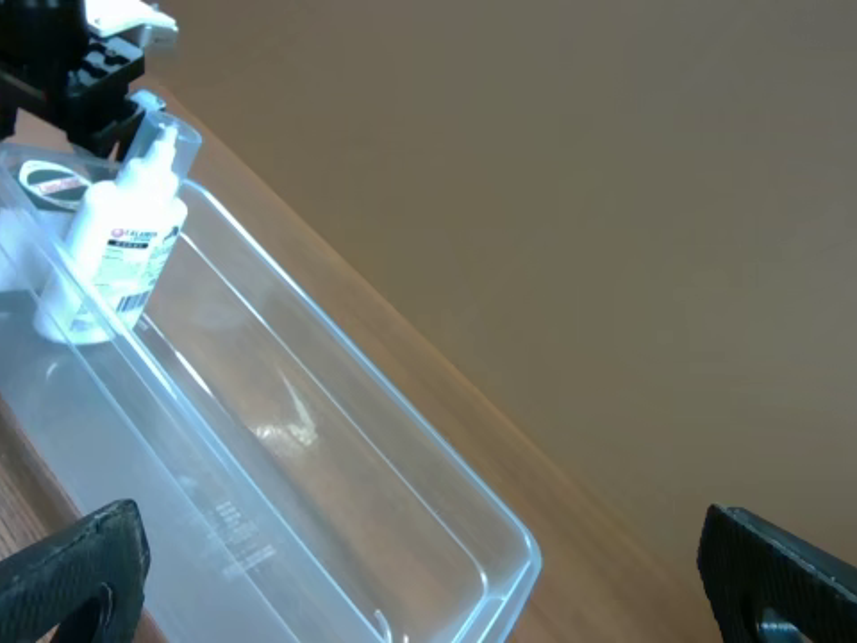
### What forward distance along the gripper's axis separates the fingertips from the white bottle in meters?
Around 0.226 metres to go.

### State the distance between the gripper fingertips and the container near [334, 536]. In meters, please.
0.279 metres in a straight line.

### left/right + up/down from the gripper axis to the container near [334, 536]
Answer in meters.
Move 0.064 metres left and 0.193 metres down.

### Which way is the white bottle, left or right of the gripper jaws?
I'm going with left.

